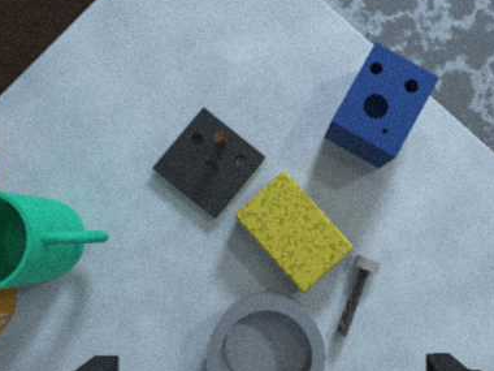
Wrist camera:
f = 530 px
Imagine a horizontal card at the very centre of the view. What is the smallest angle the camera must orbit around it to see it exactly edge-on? 84 deg
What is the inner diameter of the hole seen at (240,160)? 1.1 centimetres
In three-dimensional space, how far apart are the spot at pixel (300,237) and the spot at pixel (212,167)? 10.7 centimetres
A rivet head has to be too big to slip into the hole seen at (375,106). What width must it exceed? 2.1 centimetres
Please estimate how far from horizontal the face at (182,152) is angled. 0 deg
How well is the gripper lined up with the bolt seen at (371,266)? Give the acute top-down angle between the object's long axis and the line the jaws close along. 69 deg
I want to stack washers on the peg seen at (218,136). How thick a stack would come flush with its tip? 3.8 centimetres
